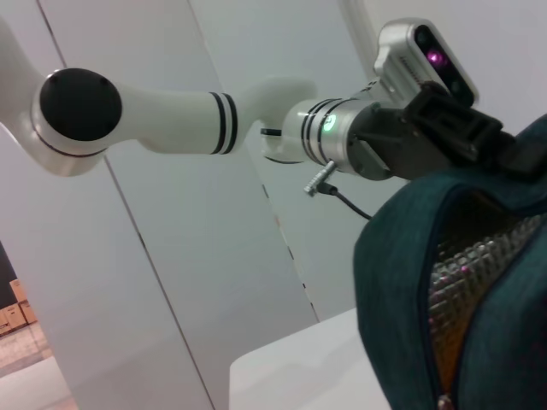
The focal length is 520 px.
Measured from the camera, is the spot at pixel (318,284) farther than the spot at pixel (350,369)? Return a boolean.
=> True
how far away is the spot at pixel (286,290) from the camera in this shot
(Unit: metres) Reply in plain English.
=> About 1.44 meters.
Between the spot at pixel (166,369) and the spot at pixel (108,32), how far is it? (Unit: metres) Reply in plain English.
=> 0.94 meters
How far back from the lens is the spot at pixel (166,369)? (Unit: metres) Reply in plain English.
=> 1.46 meters or so.
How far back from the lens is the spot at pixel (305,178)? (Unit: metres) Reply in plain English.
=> 1.40 meters or so.
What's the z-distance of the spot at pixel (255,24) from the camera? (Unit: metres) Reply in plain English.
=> Looks like 1.35 meters.
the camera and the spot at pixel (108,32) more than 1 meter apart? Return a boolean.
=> True
